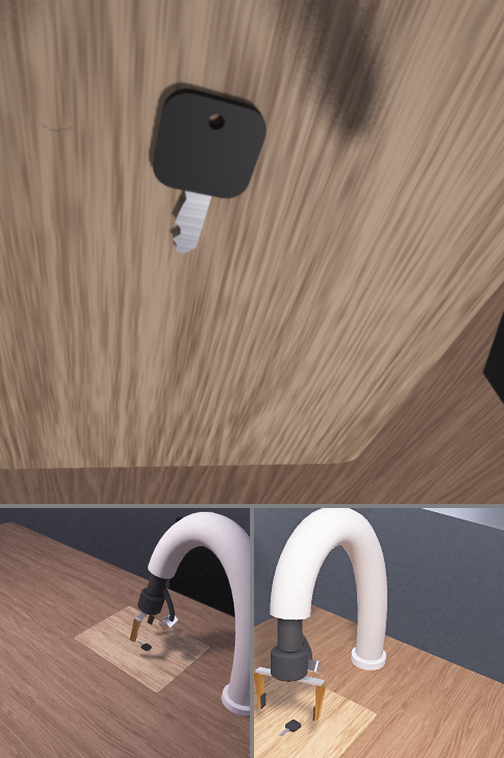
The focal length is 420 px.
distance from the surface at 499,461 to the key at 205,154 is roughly thirty centimetres
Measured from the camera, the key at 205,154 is eleven centimetres away.
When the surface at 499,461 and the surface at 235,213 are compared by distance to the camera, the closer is the surface at 235,213.
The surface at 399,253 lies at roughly fourteen centimetres from the camera.
